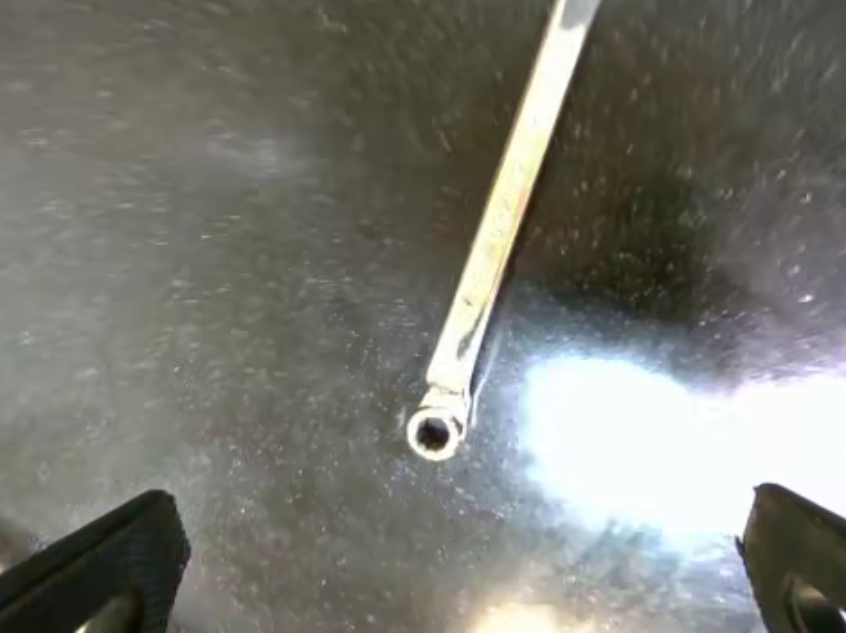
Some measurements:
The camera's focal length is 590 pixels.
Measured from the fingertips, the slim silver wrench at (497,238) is 10 cm away.
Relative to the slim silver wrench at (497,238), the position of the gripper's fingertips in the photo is lower.
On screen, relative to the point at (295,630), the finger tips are higher.
